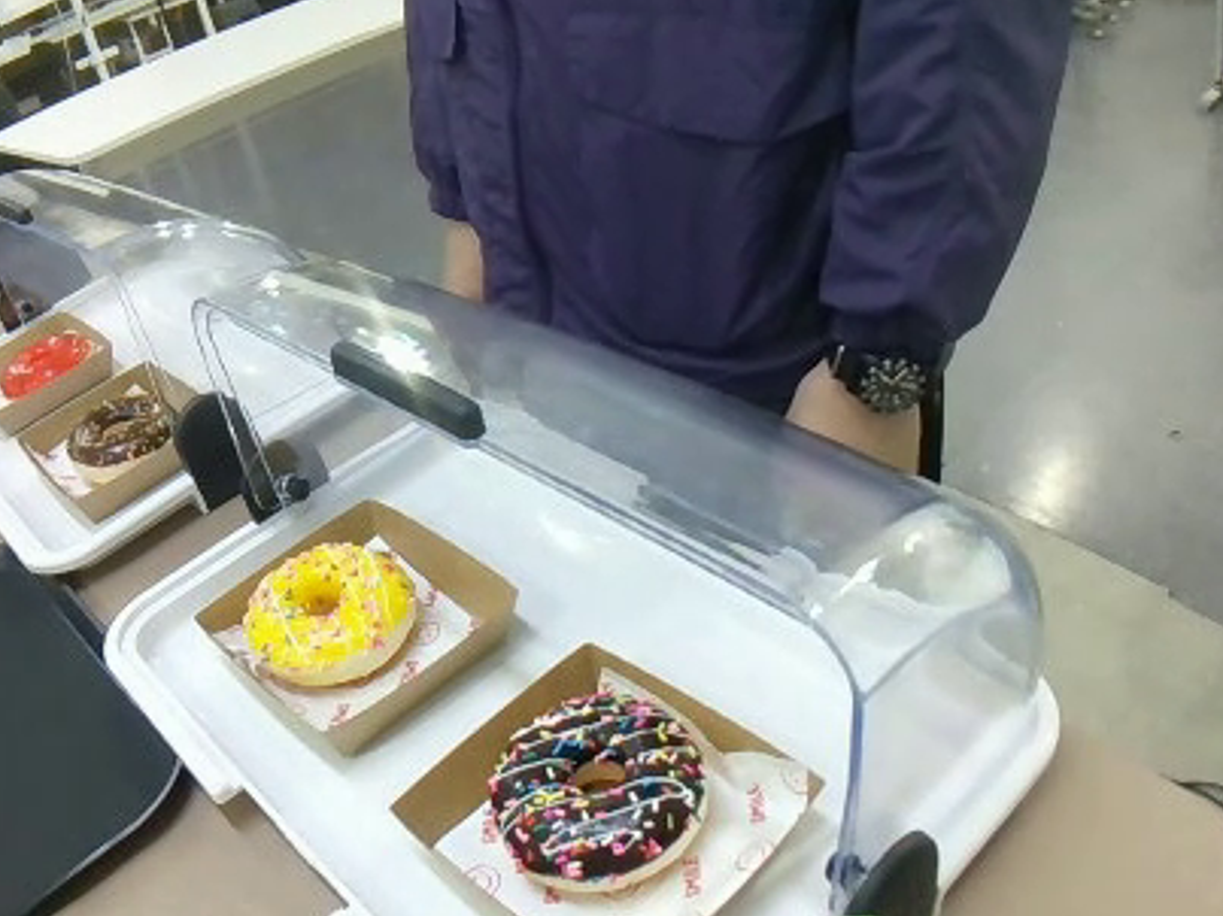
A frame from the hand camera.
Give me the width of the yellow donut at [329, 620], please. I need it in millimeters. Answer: That'd be about 88 mm.
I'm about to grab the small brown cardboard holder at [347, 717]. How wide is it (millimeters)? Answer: Roughly 128 mm.
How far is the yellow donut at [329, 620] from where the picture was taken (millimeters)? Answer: Roughly 564 mm.
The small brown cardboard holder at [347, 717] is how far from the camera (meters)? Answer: The depth is 0.530 m.
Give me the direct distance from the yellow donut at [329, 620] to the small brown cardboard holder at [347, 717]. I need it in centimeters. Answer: Just about 5.9 cm.
